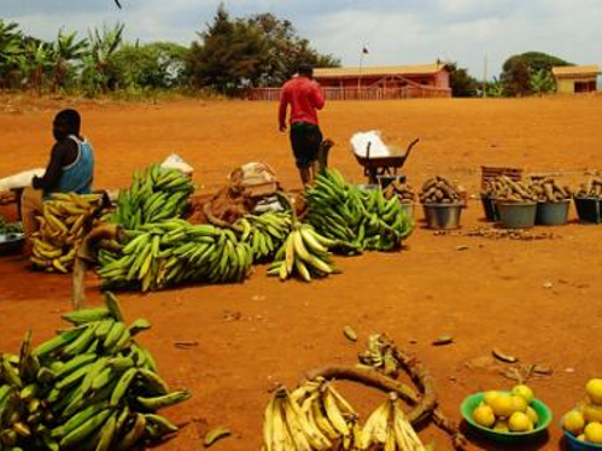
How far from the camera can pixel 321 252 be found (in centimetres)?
738

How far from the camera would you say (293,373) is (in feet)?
15.9

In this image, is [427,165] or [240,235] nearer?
[240,235]

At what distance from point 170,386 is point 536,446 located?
7.49ft

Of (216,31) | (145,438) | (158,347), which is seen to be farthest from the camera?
(216,31)

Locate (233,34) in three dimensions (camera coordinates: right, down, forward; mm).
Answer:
(-4631, -13132, 49460)

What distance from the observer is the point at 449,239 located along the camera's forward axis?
909cm

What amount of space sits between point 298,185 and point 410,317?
9342mm

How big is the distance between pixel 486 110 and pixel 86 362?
90.3ft

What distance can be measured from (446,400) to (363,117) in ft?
76.3

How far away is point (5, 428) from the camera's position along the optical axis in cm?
337

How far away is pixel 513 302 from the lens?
6.12 metres

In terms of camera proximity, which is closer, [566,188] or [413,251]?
[413,251]

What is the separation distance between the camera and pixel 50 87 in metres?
35.0

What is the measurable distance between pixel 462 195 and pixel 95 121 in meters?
19.9

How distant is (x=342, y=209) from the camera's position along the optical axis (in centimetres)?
818

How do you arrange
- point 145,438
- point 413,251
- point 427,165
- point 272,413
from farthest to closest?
point 427,165, point 413,251, point 145,438, point 272,413

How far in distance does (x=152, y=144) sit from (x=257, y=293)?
16.2m

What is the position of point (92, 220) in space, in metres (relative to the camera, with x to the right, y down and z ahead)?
(-2.18, -0.06, 7.56)

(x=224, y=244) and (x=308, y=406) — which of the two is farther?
(x=224, y=244)

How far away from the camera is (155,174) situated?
8.59 m

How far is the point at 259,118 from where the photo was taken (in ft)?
89.5

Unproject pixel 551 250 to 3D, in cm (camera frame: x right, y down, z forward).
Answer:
(286, 28, 808)
